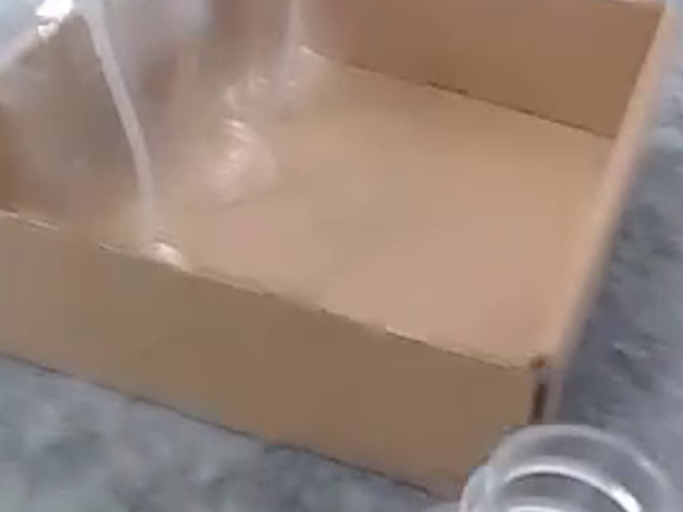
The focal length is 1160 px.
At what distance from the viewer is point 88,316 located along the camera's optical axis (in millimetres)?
247

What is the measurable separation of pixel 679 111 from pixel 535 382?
0.488 ft

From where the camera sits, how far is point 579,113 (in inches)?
12.51

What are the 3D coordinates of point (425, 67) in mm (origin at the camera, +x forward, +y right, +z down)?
(330, 24, -53)

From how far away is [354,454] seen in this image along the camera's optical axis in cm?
24.1

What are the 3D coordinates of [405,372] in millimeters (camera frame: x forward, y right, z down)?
(217, 12, 22)

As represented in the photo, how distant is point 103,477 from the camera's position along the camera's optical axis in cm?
24.2

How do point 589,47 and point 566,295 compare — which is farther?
point 589,47

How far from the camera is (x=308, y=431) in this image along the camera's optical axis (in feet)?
0.793

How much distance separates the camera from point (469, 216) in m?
0.296

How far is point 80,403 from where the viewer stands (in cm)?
25.6

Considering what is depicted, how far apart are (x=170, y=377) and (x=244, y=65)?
10.4 centimetres

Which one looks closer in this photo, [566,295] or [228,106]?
[566,295]

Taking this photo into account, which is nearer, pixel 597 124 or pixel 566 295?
pixel 566 295

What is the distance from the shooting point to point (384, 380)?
0.221m

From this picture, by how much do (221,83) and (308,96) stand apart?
0.94 inches

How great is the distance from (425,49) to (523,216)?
0.060 m

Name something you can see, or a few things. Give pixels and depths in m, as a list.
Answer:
- brown cardboard box (226,357): 0.237 m
